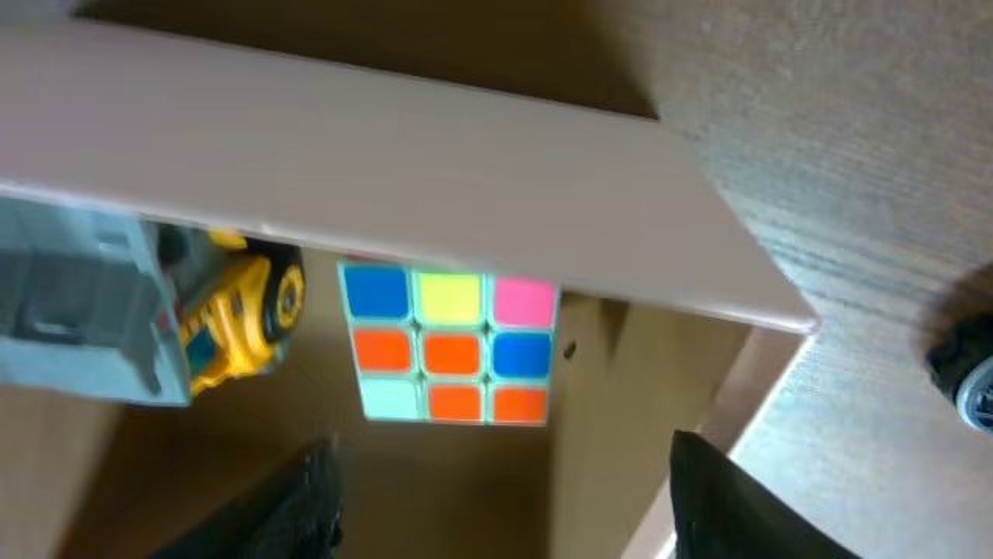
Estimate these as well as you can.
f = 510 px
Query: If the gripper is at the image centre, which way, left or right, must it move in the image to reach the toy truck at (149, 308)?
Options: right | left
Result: left
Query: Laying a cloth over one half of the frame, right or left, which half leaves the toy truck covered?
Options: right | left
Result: left
